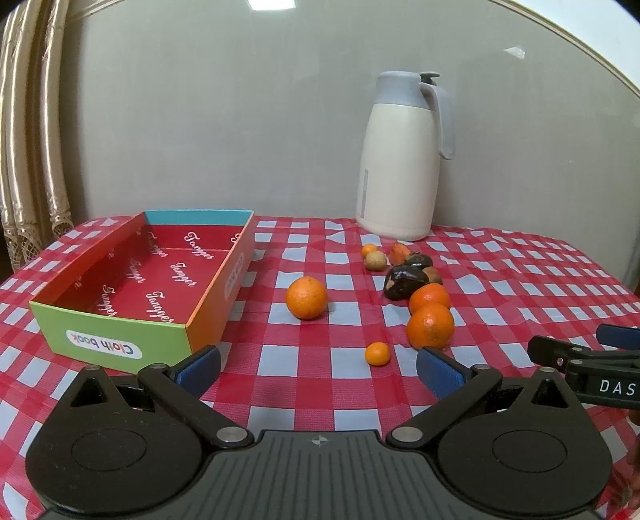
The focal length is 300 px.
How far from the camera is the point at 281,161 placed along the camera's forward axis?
53.9 cm

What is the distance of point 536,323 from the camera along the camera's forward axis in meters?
0.279

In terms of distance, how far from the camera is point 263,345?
0.245 meters

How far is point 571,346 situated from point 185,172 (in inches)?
25.42

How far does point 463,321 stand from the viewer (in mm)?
284

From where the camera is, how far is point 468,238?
1.613 feet

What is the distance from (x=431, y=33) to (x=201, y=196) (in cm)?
57.4

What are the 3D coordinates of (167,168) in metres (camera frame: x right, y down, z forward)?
(-0.316, -0.224, 0.536)

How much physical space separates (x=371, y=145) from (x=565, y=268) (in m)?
0.419

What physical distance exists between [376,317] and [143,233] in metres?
0.330

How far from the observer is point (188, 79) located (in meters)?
0.452

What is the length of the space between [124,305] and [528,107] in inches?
31.51

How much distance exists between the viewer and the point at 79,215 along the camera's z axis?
1.857 ft

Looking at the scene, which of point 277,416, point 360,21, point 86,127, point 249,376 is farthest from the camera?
point 86,127

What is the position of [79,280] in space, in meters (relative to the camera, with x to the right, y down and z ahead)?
(-0.250, 0.005, 0.239)

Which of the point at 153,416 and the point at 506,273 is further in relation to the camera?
the point at 506,273

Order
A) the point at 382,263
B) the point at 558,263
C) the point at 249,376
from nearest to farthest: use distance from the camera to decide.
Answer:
1. the point at 249,376
2. the point at 382,263
3. the point at 558,263

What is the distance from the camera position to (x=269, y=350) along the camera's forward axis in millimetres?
239

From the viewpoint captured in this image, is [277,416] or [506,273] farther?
[506,273]

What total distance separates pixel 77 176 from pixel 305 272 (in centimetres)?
64.4

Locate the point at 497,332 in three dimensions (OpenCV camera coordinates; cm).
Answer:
(18.3, 5.8, 26.6)

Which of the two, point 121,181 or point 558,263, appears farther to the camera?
point 121,181

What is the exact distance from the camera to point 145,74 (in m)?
0.435
